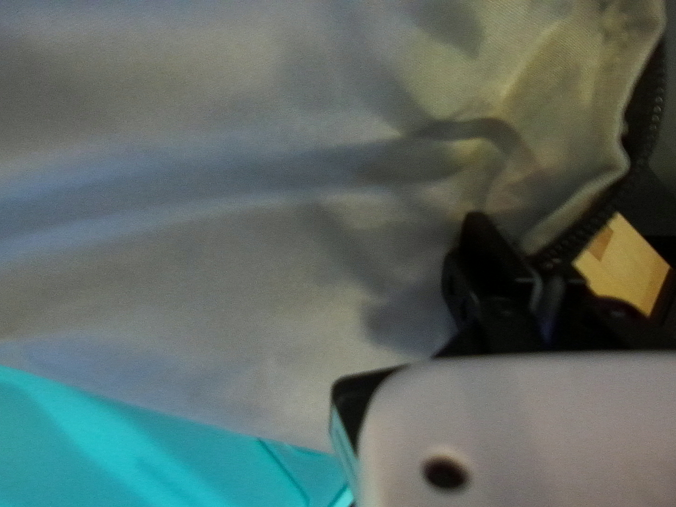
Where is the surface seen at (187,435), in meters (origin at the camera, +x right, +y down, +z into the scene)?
(-0.074, 0.090, 0.238)

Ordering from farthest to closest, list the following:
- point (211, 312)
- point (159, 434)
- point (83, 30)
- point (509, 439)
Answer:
1. point (159, 434)
2. point (211, 312)
3. point (83, 30)
4. point (509, 439)

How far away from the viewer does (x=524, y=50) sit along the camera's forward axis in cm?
17.2

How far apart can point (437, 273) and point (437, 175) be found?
3.5 cm

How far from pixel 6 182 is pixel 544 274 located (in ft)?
0.494

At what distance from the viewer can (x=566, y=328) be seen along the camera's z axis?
0.123m

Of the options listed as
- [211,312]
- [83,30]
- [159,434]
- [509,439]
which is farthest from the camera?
[159,434]

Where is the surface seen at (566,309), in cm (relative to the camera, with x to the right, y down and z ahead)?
(5.5, 1.3, 12.4)

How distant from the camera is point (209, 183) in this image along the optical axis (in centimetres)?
15.8

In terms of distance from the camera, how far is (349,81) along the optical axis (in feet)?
0.536

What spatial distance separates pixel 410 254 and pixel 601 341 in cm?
7.4

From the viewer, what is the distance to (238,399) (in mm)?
173

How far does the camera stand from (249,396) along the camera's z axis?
0.571 feet

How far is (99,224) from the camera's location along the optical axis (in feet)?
0.488

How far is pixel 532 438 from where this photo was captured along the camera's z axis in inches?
2.74

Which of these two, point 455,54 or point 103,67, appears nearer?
point 103,67

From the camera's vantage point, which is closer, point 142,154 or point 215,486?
point 142,154

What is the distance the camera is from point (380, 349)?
0.180 m

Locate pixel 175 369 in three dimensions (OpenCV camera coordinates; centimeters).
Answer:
(-5.6, 3.9, 16.5)

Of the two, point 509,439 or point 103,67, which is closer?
point 509,439

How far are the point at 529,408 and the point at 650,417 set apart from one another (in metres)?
0.017

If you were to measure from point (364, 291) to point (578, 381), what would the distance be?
0.335ft
